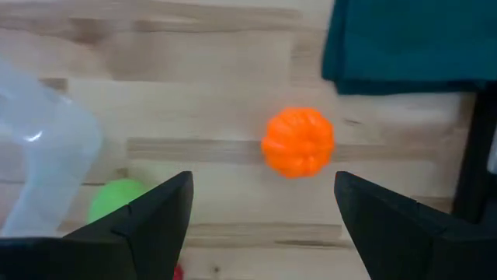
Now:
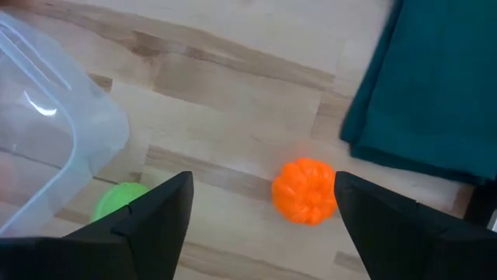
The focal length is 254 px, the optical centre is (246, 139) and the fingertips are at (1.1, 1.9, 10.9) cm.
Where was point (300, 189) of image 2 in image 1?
[290, 142]
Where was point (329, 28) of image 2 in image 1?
out of view
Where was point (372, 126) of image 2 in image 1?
[352, 56]
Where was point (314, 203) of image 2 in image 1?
[308, 152]
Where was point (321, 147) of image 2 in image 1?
[303, 93]
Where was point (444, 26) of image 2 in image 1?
out of view
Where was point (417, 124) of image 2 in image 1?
[401, 41]
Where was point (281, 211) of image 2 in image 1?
[276, 169]
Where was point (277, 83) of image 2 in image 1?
[240, 36]
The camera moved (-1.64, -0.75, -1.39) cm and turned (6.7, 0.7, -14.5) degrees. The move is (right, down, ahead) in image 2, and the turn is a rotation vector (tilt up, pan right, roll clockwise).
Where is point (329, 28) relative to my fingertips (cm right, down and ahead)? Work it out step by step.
In image 1: out of view, so can't triangulate
Depth by eye ≈ 20.7 cm
Right of the camera = (x - centre x) * depth / focal length = (329 - 246) * 20.7 / 254 = 6.8 cm
Down from the camera = (y - centre y) * depth / focal length = (28 - 139) * 20.7 / 254 = -9.0 cm
Offset = (right, down, depth) - fingertips = (6.8, -9.0, 20.7) - (1.1, 1.9, 10.9) = (5.7, -10.9, 9.8) cm
If I closed now, would that point be between the fingertips? no
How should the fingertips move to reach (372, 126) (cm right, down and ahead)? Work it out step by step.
In image 1: (352, 56)
Lens distortion: small
With the camera's turn undone = (352, 56) rotated by (-6.7, -0.7, 14.5) degrees = (359, 115)
Disparity in x = 359 - 372 = -13 px
Pixels from centre = 359 - 246 = 113 px
Depth = (focal length * move right - pixels from centre * move ahead) / disparity = (254 * (-1.64) - 113 * (-1.39)) / (-13) = (-416.56 - (-157.07)) / (-13) = -259.49 / (-13) = 20.0 cm
Right of the camera = (x - centre x) * depth / focal length = (372 - 246) * 20.0 / 254 = 9.9 cm
Down from the camera = (y - centre y) * depth / focal length = (126 - 139) * 20.0 / 254 = -1.0 cm
Offset = (right, down, depth) - fingertips = (9.9, -1.0, 20.0) - (1.1, 1.9, 10.9) = (8.8, -2.9, 9.1) cm
If I closed now, would that point be between the fingertips? no
